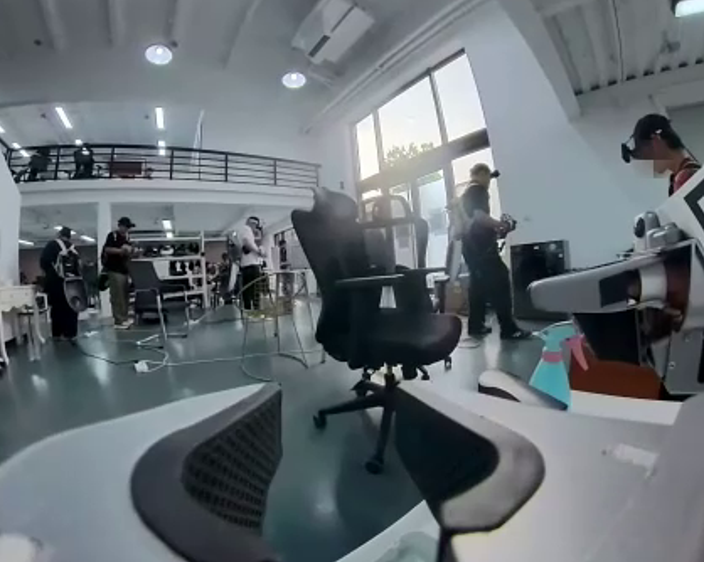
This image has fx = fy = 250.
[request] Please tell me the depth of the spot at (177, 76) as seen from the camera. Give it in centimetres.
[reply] 387.1
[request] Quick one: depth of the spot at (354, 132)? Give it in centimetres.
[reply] 556.4
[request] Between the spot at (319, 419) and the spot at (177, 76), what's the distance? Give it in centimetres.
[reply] 691.1
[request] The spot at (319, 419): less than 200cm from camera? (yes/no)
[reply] yes
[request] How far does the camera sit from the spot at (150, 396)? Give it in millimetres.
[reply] 1331
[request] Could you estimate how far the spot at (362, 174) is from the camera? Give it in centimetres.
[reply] 556.6
